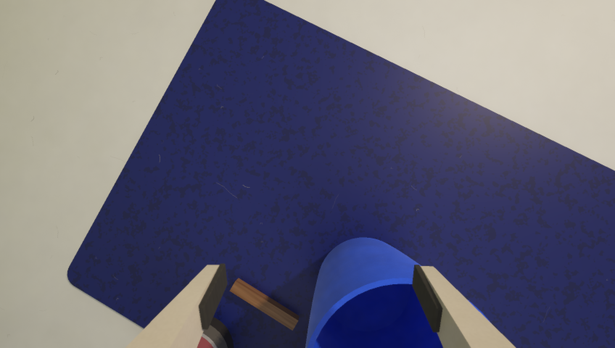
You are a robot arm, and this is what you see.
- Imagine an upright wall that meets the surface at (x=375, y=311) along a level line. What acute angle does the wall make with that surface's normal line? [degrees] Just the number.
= 0
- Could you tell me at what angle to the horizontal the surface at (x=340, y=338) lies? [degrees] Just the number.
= 88
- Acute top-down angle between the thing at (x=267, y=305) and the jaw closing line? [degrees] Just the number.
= 30
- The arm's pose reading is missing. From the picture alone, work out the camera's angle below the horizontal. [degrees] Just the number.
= 85
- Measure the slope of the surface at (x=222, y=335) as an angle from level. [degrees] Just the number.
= 89
